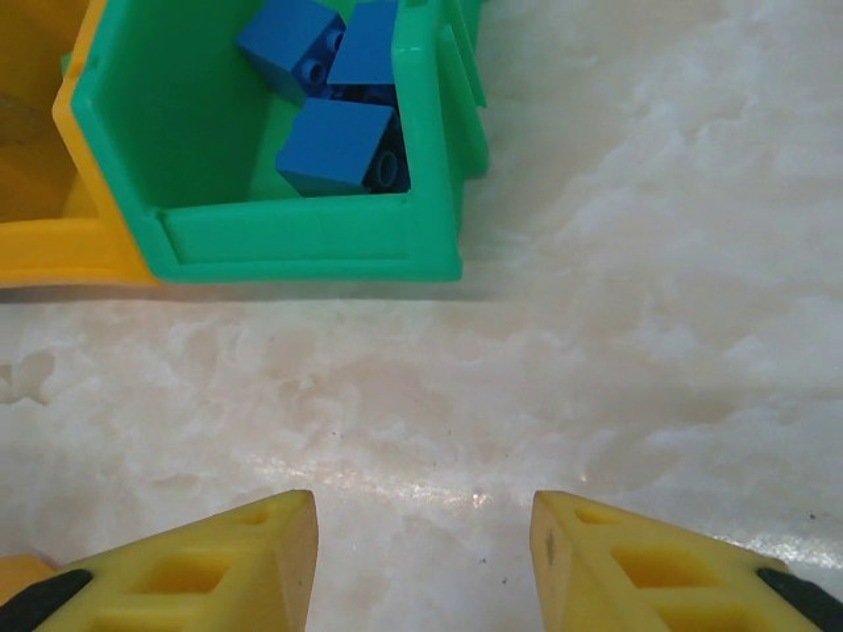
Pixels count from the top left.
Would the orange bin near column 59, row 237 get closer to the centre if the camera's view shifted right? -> no
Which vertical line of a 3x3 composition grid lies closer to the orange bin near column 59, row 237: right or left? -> left
